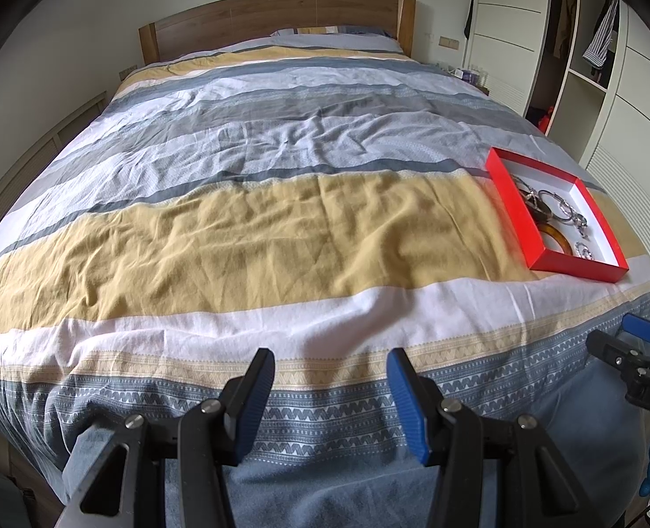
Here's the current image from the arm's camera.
> How far back from the lens is the red box near column 511, row 204? (Unit: mm)
Approximately 276 millimeters.
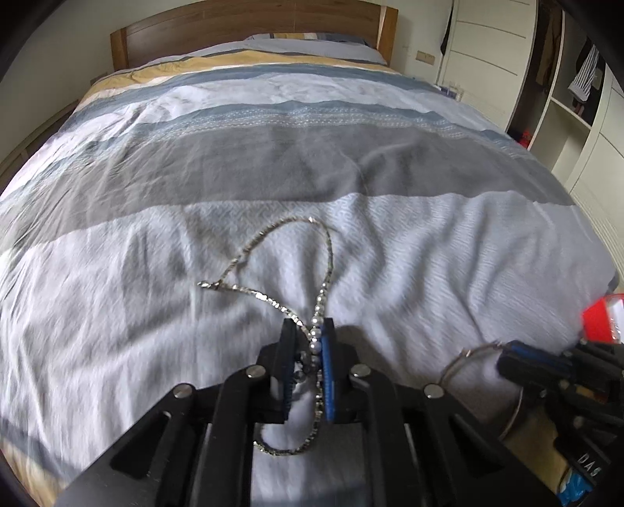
> How far back from the lens is the bed near column 429, row 233? (Unit: mm)
Approximately 163 millimeters.
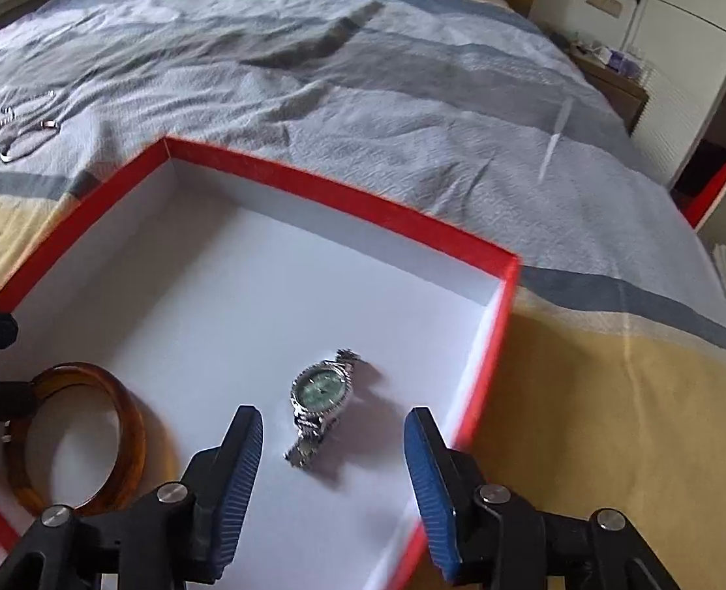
> How far back from the lens is the nightstand near column 612, row 85? (Unit: mm)
Approximately 1178 millimeters.
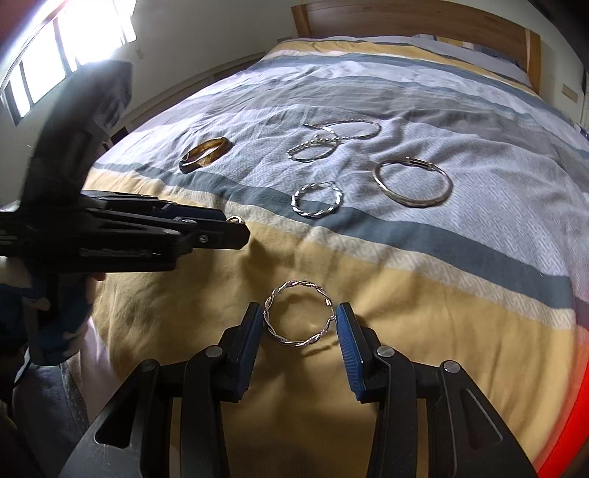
> How far back from the lens is the spot at pixel column 433, row 395? (Unit: mm)
Approximately 59 millimeters.
